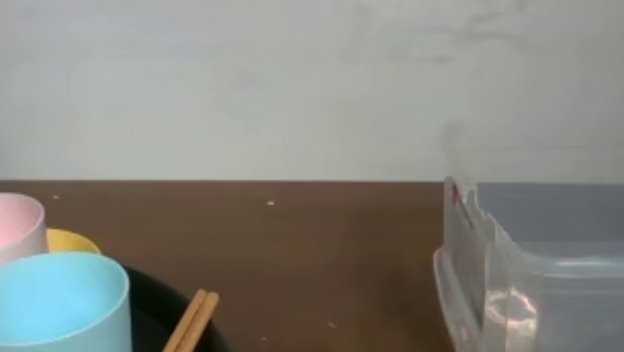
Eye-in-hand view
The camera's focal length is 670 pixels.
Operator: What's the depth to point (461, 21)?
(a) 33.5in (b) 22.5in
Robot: (b) 22.5in
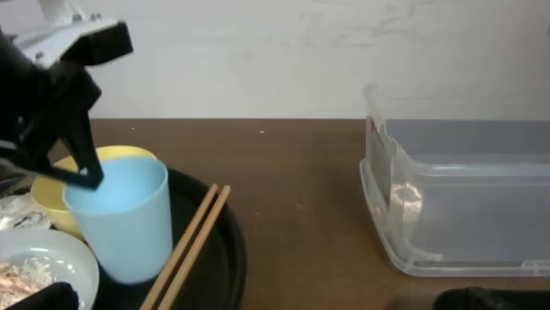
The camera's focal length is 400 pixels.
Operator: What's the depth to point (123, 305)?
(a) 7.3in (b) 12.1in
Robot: (b) 12.1in
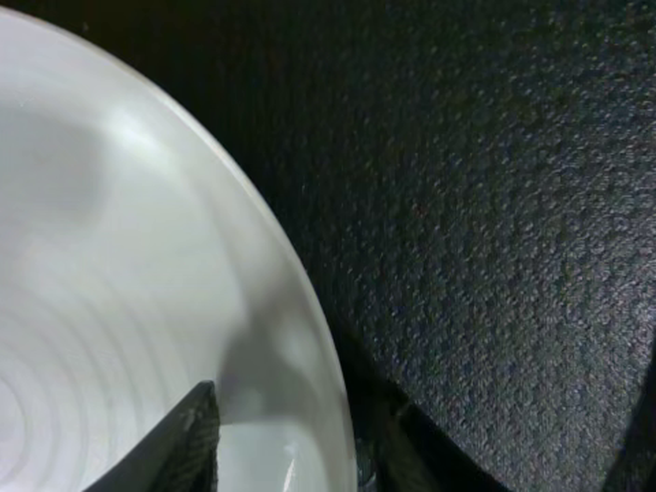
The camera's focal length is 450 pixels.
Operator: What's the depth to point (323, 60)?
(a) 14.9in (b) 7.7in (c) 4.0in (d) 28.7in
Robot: (c) 4.0in
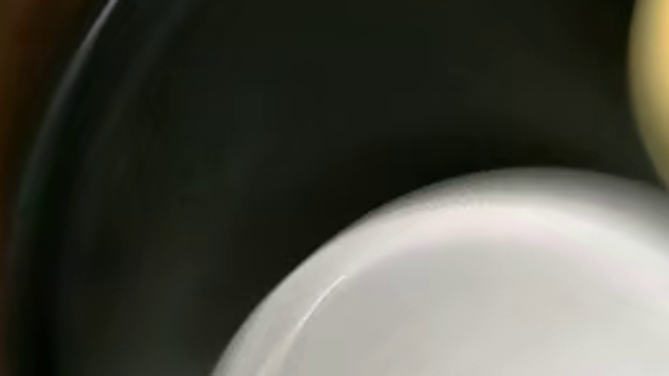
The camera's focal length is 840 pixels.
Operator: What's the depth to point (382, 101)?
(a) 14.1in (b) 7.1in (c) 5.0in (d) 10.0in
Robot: (d) 10.0in
